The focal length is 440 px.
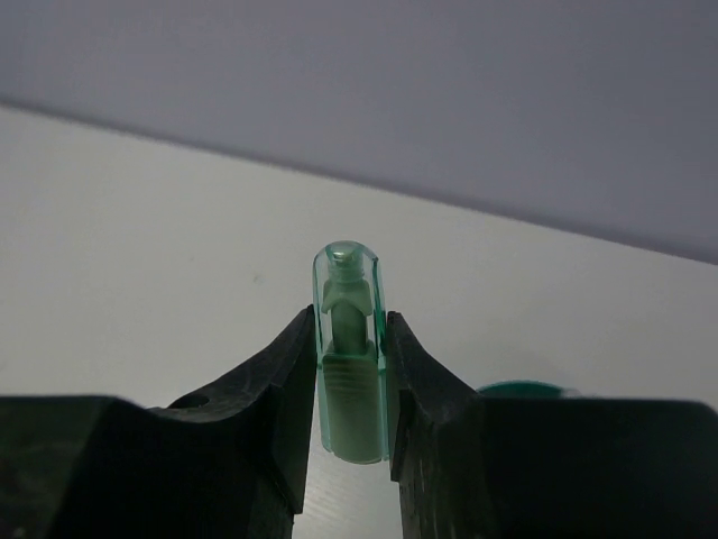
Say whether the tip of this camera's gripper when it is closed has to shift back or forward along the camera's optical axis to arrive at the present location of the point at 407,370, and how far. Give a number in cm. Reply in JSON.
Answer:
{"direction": "back", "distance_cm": 5.5}

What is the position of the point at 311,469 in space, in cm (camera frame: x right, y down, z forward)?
(-4.7, 16.6, 35.6)

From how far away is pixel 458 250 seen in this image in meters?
0.454

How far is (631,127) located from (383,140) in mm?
217

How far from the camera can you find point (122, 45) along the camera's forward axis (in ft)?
1.483

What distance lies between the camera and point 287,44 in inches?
15.08

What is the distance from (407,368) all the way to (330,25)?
1.114ft

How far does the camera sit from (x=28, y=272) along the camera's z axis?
1.624ft

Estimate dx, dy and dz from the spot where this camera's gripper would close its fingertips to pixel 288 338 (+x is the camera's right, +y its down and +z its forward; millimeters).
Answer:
(-15, 0, -33)

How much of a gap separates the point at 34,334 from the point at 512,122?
512mm

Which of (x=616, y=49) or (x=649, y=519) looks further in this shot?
(x=616, y=49)

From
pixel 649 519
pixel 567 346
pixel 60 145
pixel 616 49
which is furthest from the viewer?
pixel 60 145

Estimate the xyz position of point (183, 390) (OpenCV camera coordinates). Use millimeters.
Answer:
(-171, 114, 403)

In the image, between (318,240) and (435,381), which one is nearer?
(435,381)

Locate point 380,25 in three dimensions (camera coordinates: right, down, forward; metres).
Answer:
(0.009, -0.186, 0.338)

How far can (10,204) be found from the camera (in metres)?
0.556

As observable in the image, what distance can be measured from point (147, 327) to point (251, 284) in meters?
0.112

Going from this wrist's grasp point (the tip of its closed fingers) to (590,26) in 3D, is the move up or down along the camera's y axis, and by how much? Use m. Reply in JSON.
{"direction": "up", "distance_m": 0.178}

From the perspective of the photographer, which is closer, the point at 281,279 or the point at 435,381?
the point at 435,381

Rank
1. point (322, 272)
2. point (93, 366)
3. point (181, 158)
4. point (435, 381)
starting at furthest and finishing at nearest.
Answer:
point (181, 158) → point (93, 366) → point (322, 272) → point (435, 381)

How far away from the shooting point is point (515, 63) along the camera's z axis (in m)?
0.328

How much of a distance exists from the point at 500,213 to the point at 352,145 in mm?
174

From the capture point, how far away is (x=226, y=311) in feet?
1.451

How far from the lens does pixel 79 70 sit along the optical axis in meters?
0.512

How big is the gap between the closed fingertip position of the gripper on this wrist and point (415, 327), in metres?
0.272

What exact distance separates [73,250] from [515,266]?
49.3 centimetres

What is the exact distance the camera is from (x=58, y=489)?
0.101 feet
